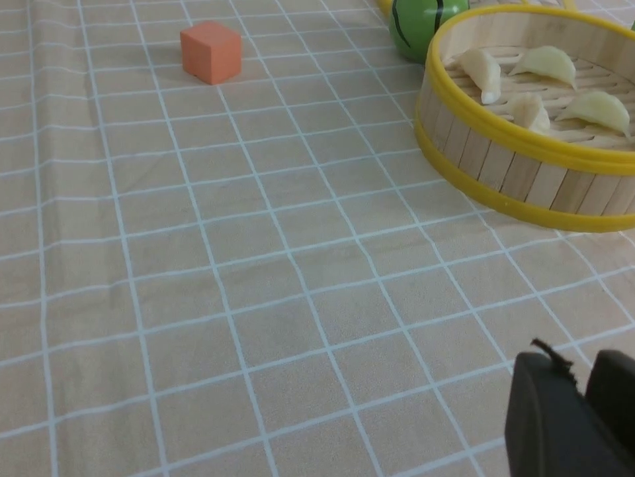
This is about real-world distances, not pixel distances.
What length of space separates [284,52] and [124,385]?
0.362 meters

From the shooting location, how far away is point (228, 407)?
30.7 cm

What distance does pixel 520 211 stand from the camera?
422 millimetres

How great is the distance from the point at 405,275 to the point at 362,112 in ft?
0.596

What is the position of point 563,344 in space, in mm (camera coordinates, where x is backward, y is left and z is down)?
(-352, -147, 64)

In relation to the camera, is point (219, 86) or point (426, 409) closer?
point (426, 409)

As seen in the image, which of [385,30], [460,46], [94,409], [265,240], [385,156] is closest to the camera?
[94,409]

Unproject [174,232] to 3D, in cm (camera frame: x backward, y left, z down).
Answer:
(-39.2, 9.3, -0.4)

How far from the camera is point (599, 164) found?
0.384 metres

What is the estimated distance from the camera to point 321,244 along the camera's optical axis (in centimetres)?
39.4

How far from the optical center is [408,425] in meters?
0.308

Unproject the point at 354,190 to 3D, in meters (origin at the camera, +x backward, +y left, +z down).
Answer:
(-0.434, -0.027, -0.035)

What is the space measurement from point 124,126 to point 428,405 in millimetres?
308

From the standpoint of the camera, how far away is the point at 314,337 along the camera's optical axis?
13.45 inches

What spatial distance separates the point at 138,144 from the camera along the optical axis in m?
0.451

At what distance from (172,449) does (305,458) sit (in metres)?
0.064

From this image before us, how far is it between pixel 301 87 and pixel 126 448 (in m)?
0.341

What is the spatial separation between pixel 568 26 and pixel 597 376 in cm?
51.1

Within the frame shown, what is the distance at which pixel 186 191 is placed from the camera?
419 mm

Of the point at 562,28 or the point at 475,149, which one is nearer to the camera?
the point at 475,149

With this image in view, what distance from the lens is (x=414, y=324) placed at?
0.354 m

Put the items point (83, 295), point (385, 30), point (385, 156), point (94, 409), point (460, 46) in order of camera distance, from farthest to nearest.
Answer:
1. point (385, 30)
2. point (460, 46)
3. point (385, 156)
4. point (83, 295)
5. point (94, 409)
